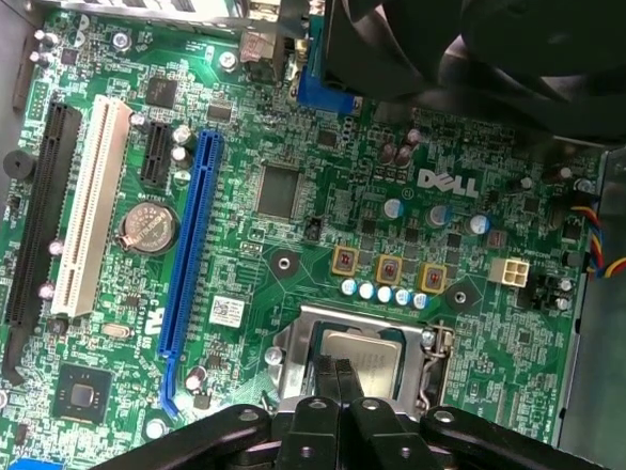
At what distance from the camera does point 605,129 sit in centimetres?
12.1

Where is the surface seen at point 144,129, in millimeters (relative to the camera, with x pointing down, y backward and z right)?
(-43, -174, -69)

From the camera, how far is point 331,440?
0.092 metres

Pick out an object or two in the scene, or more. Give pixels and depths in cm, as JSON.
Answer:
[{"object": "metal-framed socket", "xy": [295, 344], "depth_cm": 17.4}, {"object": "cpu", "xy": [378, 364], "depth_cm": 17.3}, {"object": "green motherboard", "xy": [295, 244], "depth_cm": 18.0}, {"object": "black fan", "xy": [487, 30], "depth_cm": 8.5}]

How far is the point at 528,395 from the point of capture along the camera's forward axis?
0.179 metres

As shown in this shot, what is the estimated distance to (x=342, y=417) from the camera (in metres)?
0.117

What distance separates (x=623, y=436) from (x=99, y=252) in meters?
0.216

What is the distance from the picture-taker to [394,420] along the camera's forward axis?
0.105 meters

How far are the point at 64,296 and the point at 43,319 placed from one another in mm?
25

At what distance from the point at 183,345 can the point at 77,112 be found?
0.351 feet

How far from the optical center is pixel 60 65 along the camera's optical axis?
182 millimetres

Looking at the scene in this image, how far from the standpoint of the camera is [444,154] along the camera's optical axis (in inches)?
7.19

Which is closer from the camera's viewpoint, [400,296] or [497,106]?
[497,106]

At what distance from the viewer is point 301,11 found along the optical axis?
0.144 meters

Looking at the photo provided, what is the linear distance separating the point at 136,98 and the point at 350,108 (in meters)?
0.092

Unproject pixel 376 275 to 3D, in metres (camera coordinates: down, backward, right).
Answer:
(0.016, -0.174, 0.026)

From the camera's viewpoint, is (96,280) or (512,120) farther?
(96,280)
